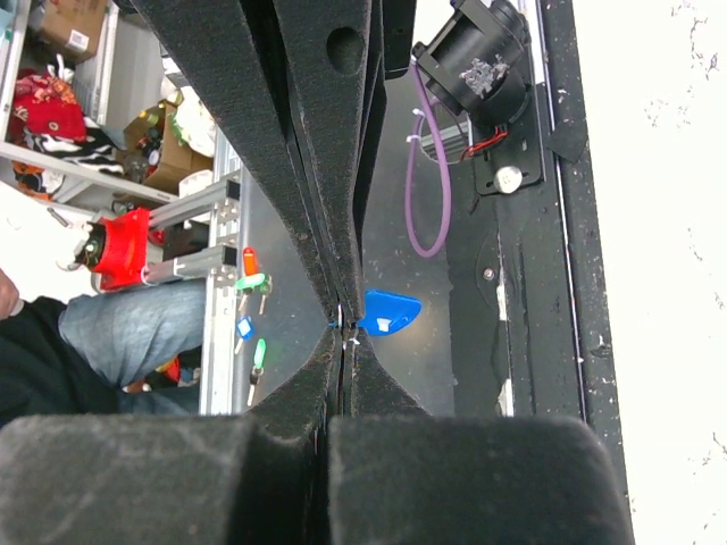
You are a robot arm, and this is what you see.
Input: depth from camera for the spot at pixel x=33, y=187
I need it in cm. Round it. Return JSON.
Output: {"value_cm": 184}
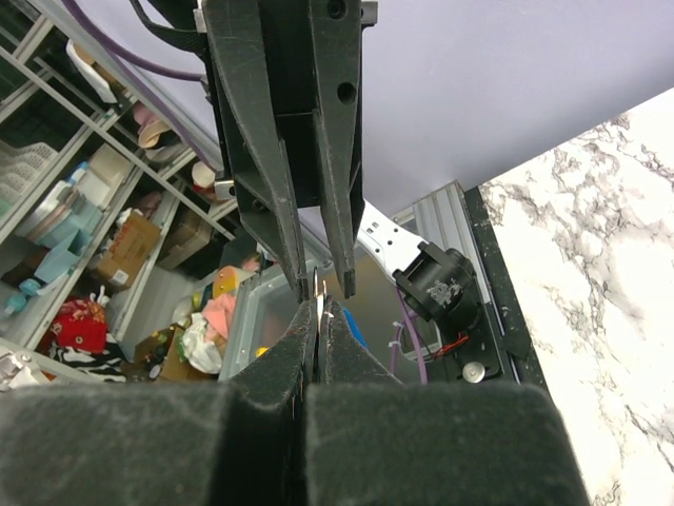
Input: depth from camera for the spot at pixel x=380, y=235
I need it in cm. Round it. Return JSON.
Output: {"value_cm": 52}
